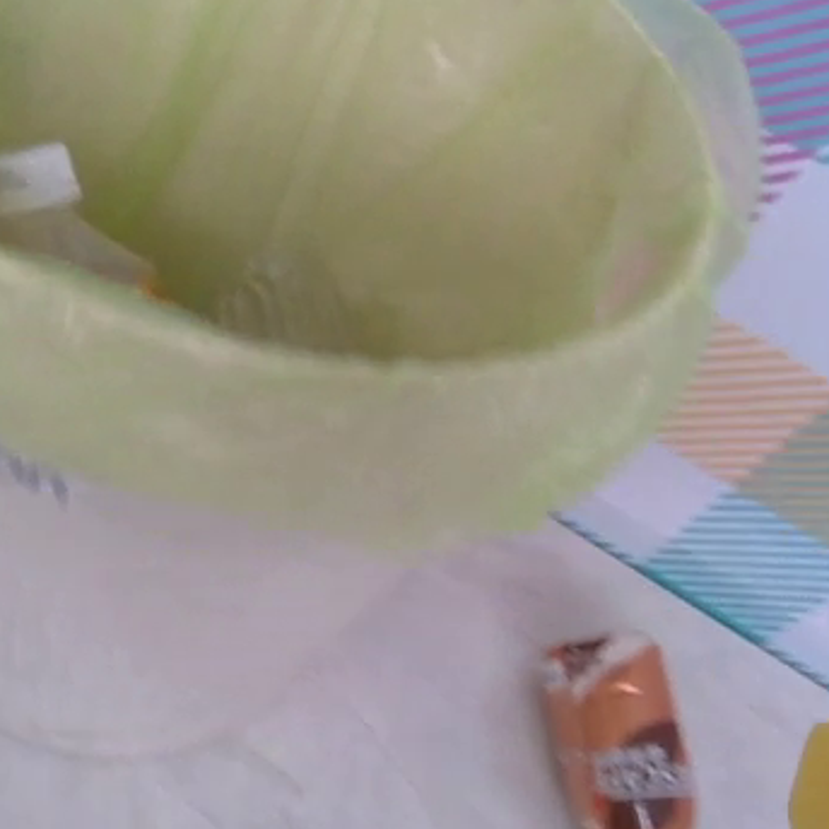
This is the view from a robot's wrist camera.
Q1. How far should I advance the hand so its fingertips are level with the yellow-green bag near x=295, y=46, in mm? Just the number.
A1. 349

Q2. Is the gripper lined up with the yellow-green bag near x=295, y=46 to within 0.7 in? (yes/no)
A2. No

